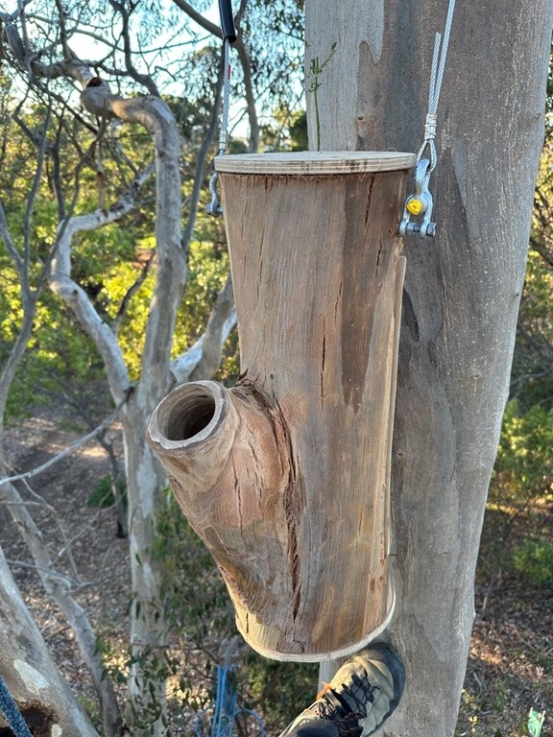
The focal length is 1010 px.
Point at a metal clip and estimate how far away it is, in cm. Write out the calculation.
Pixel: (420, 204)
Edge pixels: (416, 234), (424, 158)
Size in pixels = sqrt((424 - 416)^2 + (234 - 158)^2) = 76 px
Actual size ≈ 9.0 cm
Depth = focal length * actual size / size in pixels = 1010 * 9.0 / 76 = 119.6 cm
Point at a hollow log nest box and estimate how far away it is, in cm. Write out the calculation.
Pixel: (301, 401)
Edge pixels: (286, 658), (317, 155)
Size in pixels = sqrt((317 - 286)^2 + (658 - 155)^2) = 504 px
Actual size ≈ 62.8 cm
Depth = focal length * actual size / size in pixels = 1010 * 62.8 / 504 = 125.8 cm
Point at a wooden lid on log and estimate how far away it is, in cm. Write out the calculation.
Pixel: (315, 162)
Edge pixels: (215, 164), (413, 160)
Size in pixels = sqrt((413 - 215)^2 + (164 - 160)^2) = 198 px
Actual size ≈ 23.0 cm
Depth = focal length * actual size / size in pixels = 1010 * 23.0 / 198 = 117.3 cm
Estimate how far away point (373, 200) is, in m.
1.200
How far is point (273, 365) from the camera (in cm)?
126.9
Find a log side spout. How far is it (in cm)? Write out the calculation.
Pixel: (235, 492)
Edge pixels: (199, 381), (277, 648)
Size in pixels = sqrt((277 - 199)^2 + (648 - 381)^2) = 278 px
Actual size ≈ 34.1 cm
Depth = focal length * actual size / size in pixels = 1010 * 34.1 / 278 = 123.9 cm
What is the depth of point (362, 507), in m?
1.324
